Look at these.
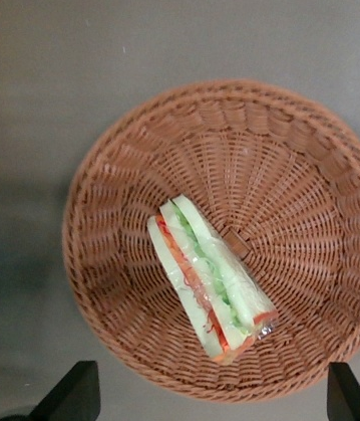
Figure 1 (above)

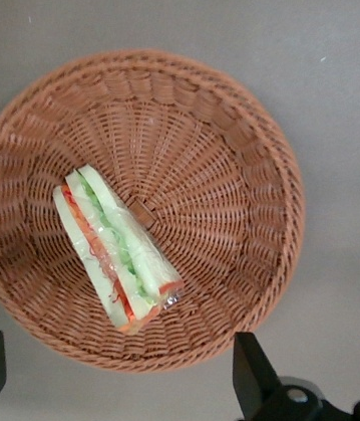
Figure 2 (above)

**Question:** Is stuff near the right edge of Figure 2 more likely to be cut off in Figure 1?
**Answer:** Yes.

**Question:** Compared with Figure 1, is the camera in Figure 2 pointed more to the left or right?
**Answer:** Right.

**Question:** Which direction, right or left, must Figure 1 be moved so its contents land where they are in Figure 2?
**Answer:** Left.

